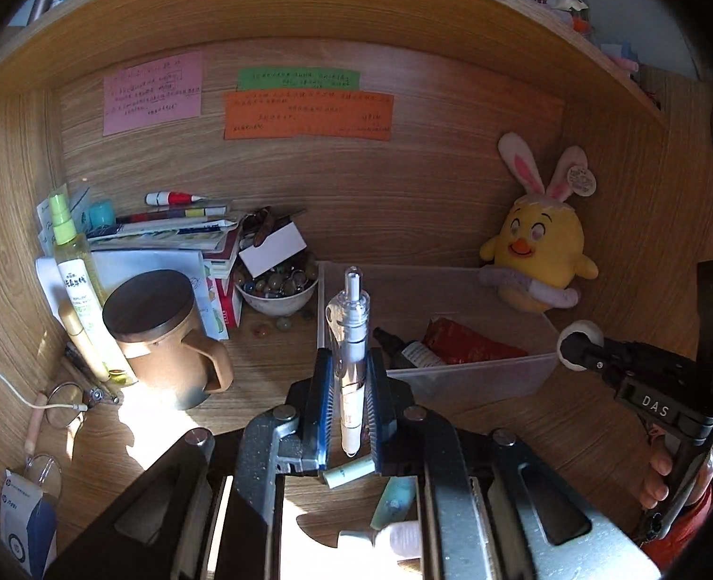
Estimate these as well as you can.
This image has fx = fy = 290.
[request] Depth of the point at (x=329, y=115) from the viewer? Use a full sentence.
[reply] The point at (x=329, y=115) appears at a camera distance of 12.1 inches.
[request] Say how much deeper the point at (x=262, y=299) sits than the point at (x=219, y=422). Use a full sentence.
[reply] Compared with the point at (x=219, y=422), the point at (x=262, y=299) is farther from the lens by 3.0 inches.
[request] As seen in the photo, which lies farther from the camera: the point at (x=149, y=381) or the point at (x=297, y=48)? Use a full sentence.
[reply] Comparing how far the point at (x=149, y=381) and the point at (x=297, y=48) are from the camera, the farther is the point at (x=297, y=48).
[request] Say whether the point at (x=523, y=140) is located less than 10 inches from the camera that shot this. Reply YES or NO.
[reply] NO
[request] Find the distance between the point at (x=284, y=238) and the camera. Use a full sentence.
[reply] Along the camera's viewing axis, the point at (x=284, y=238) is 12.4 inches out.
